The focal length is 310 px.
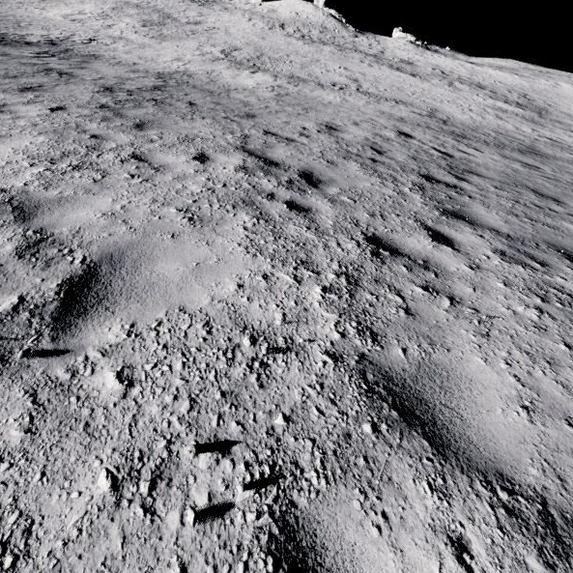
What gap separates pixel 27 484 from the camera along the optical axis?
4.51 ft

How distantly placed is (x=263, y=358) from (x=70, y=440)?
3.71 ft

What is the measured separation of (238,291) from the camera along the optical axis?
2628mm

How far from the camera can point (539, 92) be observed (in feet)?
95.3

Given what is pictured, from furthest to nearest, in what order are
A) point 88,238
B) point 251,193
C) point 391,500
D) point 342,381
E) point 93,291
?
point 251,193
point 88,238
point 93,291
point 342,381
point 391,500

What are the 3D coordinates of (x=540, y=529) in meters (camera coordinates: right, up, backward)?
(1.23, -1.17, -1.49)

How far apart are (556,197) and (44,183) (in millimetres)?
9834

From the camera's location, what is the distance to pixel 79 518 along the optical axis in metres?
1.31

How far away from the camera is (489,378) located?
221cm

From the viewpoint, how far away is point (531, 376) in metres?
2.29

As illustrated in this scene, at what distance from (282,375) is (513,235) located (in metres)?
4.53

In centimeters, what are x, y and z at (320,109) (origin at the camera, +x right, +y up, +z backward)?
(143, 749, -1322)

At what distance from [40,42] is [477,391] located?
24.6 meters

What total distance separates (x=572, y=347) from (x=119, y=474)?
11.3 ft

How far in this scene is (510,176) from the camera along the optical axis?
8481mm

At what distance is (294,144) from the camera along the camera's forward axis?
7476 millimetres

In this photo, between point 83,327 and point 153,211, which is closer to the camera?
point 83,327

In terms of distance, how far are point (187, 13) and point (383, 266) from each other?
51.4 m

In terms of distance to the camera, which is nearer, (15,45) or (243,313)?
(243,313)

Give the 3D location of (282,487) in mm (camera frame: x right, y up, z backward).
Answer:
(-20, -983, -1499)

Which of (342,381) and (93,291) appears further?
(93,291)

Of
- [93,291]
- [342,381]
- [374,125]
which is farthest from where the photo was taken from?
[374,125]

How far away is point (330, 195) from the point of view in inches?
193
